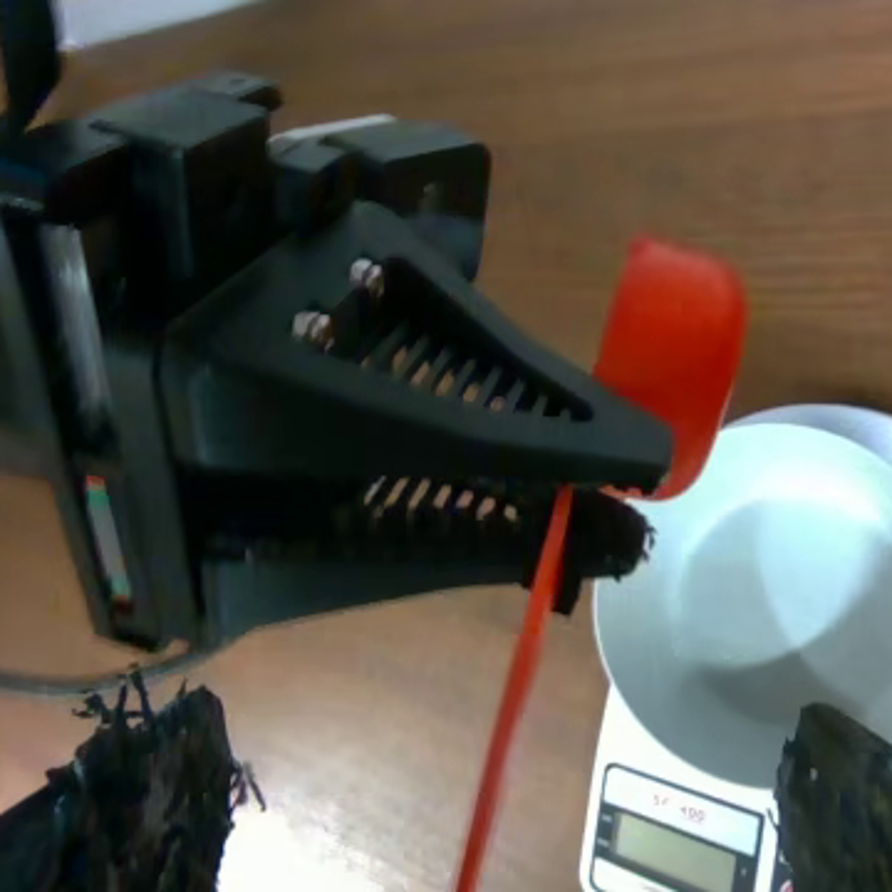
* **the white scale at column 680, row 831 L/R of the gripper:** right
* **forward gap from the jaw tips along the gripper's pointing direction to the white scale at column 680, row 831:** 6.2 inches
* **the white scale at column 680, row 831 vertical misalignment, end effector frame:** down by 8.1 inches
